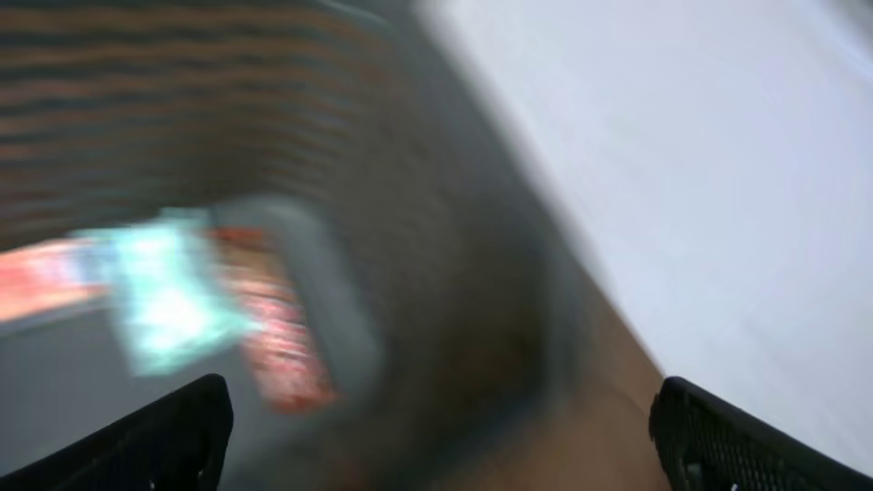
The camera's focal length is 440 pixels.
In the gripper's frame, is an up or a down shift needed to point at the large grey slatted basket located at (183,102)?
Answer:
Move up.
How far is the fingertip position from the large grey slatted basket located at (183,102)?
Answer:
316 mm from the fingertips.
